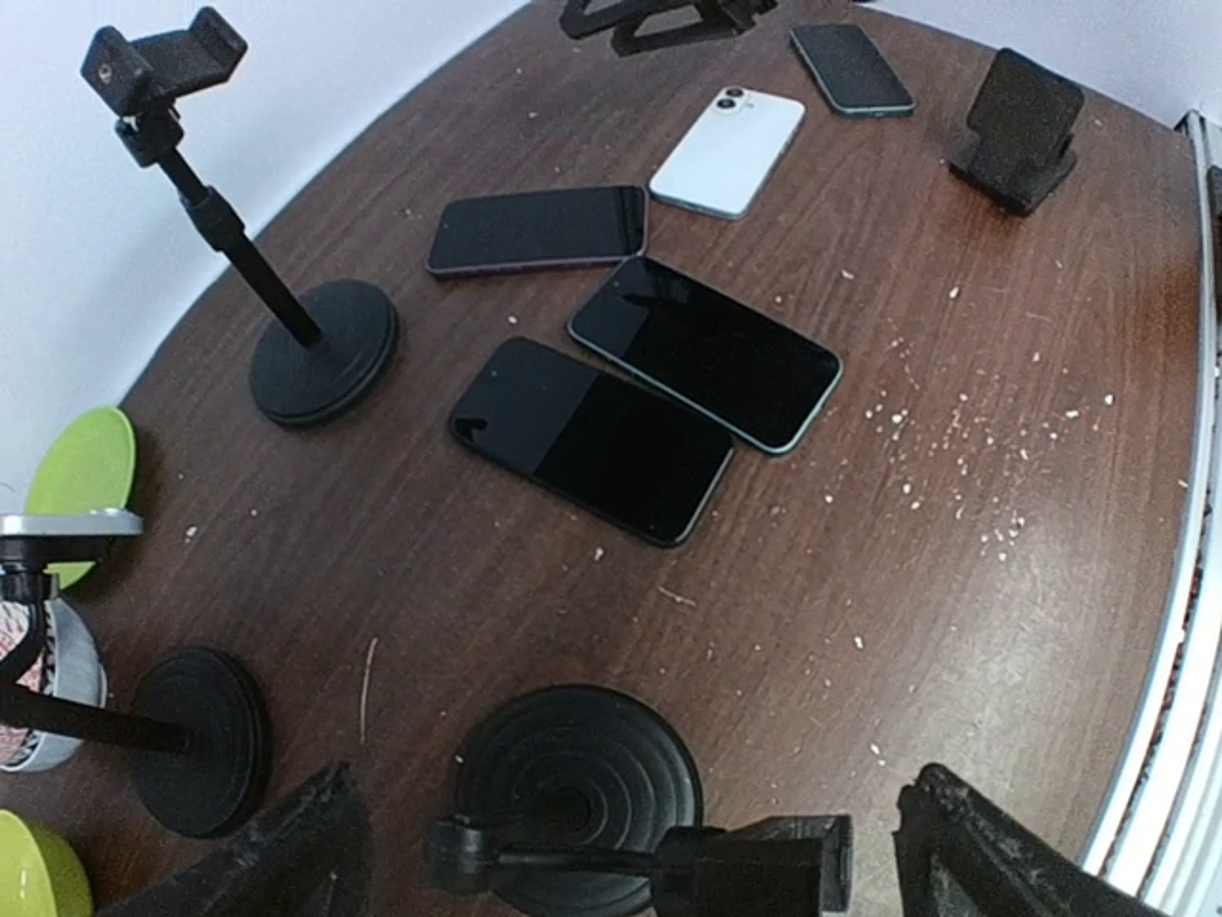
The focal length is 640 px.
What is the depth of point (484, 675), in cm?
29.5
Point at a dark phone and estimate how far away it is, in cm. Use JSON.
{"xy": [663, 325], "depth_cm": 35.4}
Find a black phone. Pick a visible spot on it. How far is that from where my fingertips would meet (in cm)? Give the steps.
Where the fingertips would meet: pixel (635, 812), depth ≈ 9.3 cm
Black phone: pixel (621, 449), depth ≈ 32.8 cm
Forward = object depth − fingertip depth = 32.8 − 9.3 = 23.5 cm
Right of the fingertips ≈ -0.5 cm
Down from the fingertips ≈ -6.8 cm
Total distance = √(forward² + right² + down²) = √(23.5² + (-0.5)² + (-6.8)²) = 24.5 cm
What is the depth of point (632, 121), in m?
0.452
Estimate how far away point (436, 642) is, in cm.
30.5
